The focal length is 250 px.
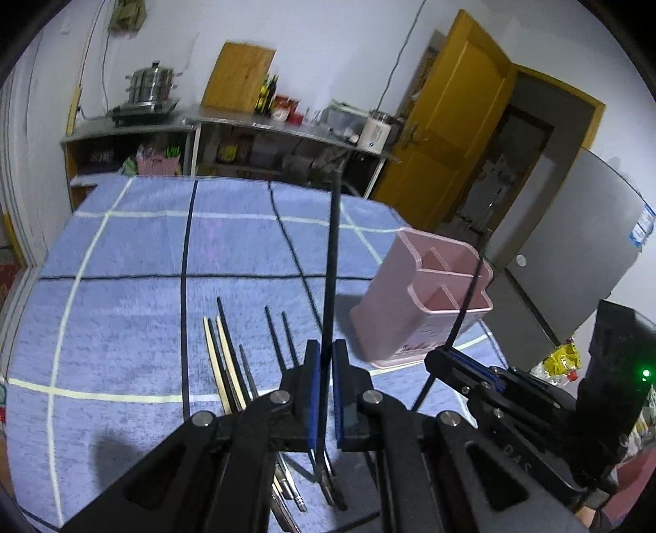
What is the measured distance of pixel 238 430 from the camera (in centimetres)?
6.1

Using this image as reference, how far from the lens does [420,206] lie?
5.834 feet

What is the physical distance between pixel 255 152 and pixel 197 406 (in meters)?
1.465

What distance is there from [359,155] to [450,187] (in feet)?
2.592

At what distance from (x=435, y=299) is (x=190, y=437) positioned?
29.0 cm

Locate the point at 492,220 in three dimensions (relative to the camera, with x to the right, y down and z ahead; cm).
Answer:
(264.0, -96.5, 324.6)

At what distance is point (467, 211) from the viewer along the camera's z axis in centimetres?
322.5

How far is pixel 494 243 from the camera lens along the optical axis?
252.0 centimetres

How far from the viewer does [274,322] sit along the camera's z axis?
0.290 metres

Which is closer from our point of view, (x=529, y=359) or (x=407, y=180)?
(x=529, y=359)

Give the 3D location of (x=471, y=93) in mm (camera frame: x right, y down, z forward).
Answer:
(988, -1262, 1112)

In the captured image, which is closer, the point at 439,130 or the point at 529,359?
the point at 529,359

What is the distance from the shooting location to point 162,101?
0.762m

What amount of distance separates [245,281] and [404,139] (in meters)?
1.430

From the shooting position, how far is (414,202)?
5.648 ft

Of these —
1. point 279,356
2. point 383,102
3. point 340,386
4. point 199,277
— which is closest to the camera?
point 340,386

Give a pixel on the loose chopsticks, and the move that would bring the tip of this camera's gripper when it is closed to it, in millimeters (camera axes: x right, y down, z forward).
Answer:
(246, 364), offset (-79, 50, 110)

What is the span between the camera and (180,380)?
7.90 inches
